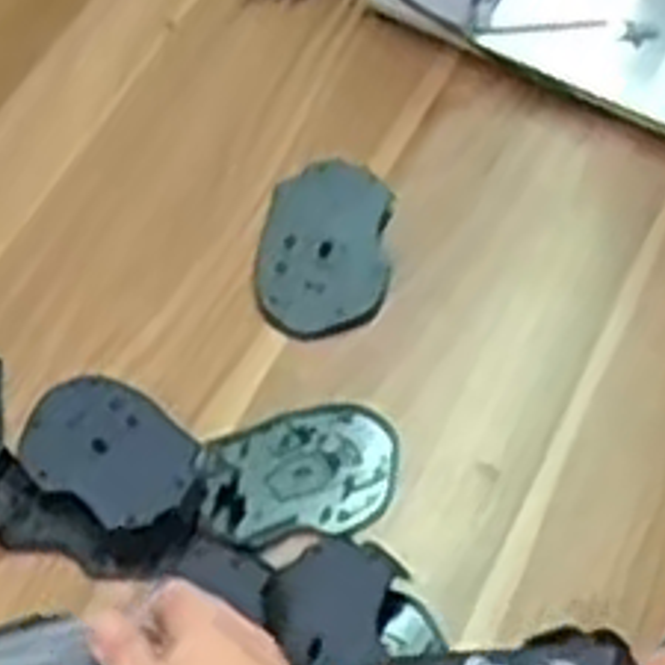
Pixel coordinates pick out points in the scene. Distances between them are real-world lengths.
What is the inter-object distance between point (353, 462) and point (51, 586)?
17.1 cm

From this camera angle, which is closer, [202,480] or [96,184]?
[202,480]

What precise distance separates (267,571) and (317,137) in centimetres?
29.8

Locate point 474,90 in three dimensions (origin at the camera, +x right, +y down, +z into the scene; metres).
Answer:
(0.089, -0.152, 1.039)

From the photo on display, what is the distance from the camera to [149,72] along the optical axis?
103.9 centimetres

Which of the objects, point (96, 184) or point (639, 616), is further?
point (96, 184)

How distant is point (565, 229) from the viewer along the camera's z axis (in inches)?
37.68

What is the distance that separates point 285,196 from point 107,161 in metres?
0.110

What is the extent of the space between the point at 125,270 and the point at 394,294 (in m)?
0.153

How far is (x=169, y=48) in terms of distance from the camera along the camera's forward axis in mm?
1049

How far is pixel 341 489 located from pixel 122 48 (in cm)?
34.5

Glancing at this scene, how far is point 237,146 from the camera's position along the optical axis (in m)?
1.005

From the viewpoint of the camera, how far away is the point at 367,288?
36.81 inches

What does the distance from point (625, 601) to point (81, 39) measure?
492mm

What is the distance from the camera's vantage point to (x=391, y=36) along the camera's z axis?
1.064 metres

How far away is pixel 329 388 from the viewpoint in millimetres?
916

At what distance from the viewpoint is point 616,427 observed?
898 millimetres

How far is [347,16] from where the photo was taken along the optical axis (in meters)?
1.069

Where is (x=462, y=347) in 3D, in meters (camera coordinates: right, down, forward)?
(0.072, 0.008, 0.921)

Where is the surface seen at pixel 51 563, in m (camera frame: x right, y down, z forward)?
(-0.142, 0.116, 0.837)
